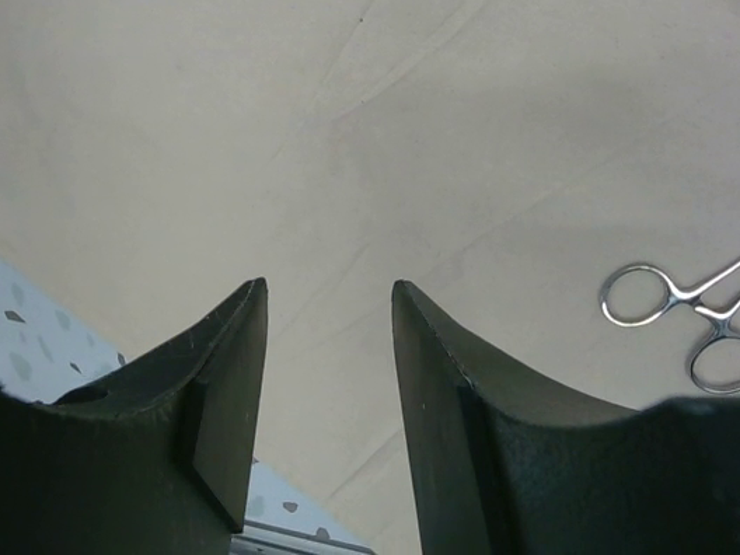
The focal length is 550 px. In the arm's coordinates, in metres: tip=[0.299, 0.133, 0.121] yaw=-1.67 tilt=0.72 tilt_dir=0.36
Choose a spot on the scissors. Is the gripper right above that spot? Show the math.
Scissors: at (676, 295)
Spot straight below the gripper: (418, 214)
Offset right in the picture ~ 0.104 m
Offset up in the picture ~ -0.025 m
Picture right, in the arm's axes = (cos(yaw), sin(yaw)) = (cos(-1.67), sin(-1.67)) = (-0.099, -0.995)
Picture up, in the arm's axes = (-sin(yaw), cos(yaw)) = (0.995, -0.099)
Move = offset right * picture right + offset up * picture up = 0.104 * (-0.099, -0.995) + (-0.025) * (0.995, -0.099) = (-0.035, -0.101) m
Goal = tip + move = (0.299, 0.133) + (-0.035, -0.101) = (0.264, 0.032) m
Length of the move = sqrt((-0.035)**2 + (-0.101)**2) = 0.107 m
Lined up (within 0.02 m)? 0.107 >= 0.02, so no
